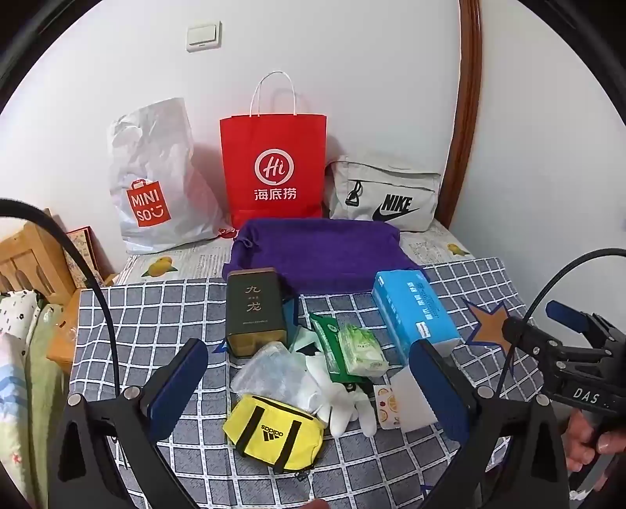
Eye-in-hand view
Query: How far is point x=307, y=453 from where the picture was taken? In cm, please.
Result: 20.0 cm from the camera.
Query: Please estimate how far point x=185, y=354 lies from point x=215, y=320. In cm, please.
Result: I'd say 28.9 cm.
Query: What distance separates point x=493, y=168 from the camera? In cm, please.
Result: About 53.7 cm from the camera.
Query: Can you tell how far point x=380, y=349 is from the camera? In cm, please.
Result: The depth is 31.2 cm.
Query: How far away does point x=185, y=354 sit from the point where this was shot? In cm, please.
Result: I'd say 8.7 cm.
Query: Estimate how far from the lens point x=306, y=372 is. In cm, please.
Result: I'd say 28.0 cm.
